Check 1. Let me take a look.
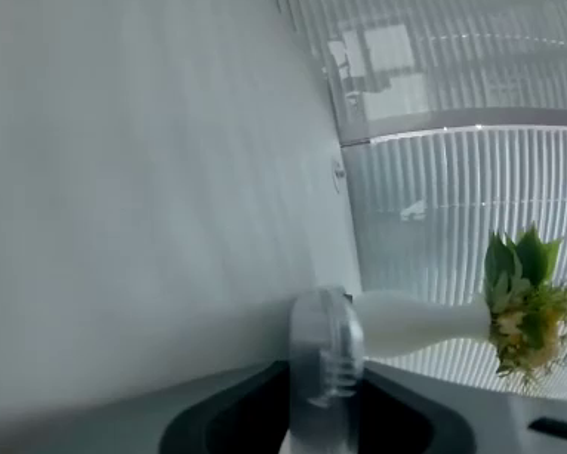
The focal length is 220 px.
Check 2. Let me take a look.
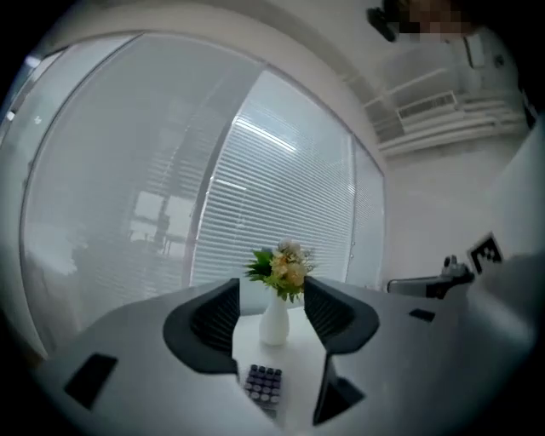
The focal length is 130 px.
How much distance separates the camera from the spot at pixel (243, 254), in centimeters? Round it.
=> 51 cm
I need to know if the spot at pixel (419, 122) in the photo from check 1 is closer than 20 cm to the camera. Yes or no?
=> no
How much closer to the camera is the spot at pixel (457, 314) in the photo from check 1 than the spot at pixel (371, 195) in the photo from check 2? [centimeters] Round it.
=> 96 cm
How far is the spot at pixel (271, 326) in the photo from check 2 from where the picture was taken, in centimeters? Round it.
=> 32 cm
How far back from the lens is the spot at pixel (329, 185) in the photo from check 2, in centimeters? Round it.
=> 81 cm
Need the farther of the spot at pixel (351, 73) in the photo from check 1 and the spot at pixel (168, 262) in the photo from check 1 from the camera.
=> the spot at pixel (351, 73) in the photo from check 1
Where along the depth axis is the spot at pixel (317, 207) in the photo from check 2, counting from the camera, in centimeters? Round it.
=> 73 cm
